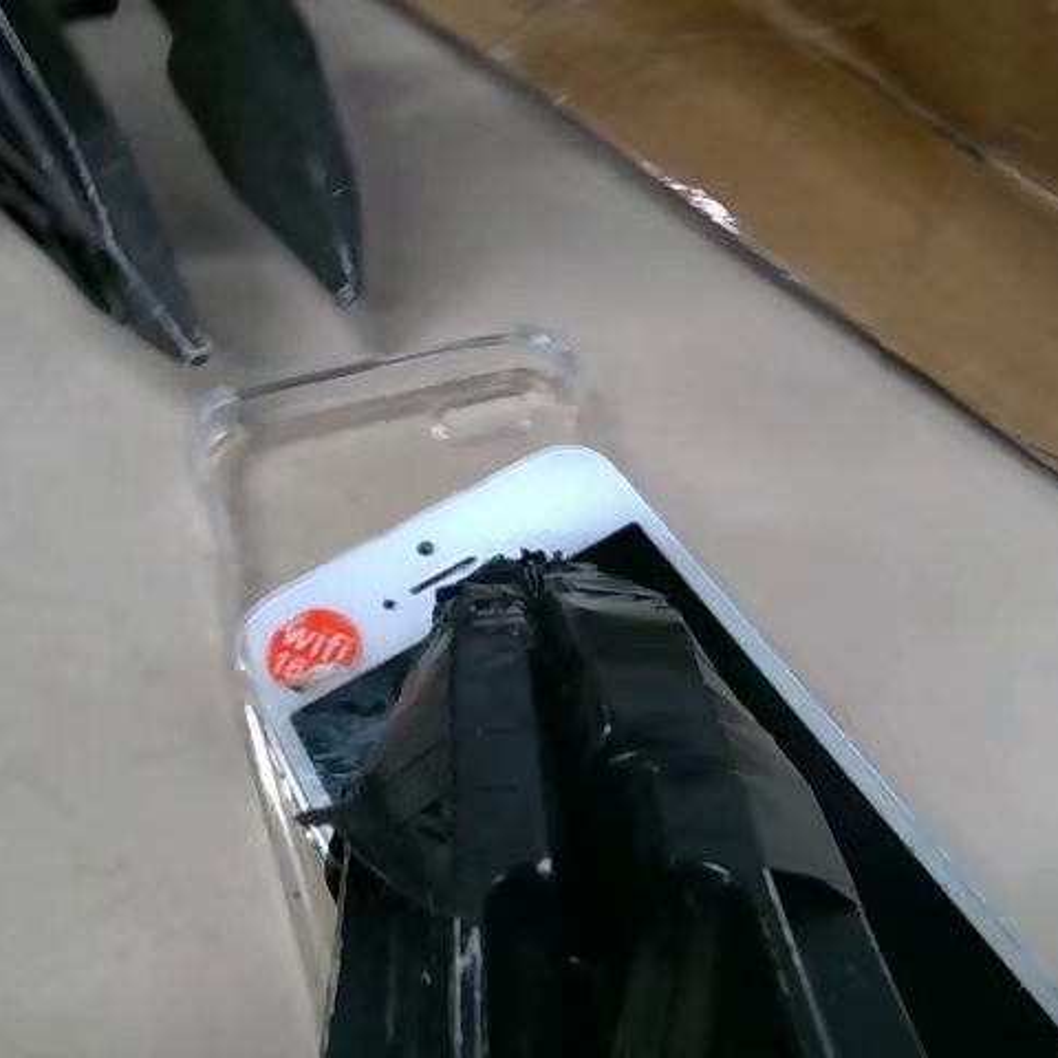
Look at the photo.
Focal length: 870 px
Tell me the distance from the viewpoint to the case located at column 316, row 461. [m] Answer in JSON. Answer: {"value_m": 0.125}
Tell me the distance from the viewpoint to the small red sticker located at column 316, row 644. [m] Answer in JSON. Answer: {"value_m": 0.103}
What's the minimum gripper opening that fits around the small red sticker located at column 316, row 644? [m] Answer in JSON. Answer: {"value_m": 0.011}
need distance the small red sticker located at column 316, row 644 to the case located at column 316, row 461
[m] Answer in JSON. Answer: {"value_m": 0.032}
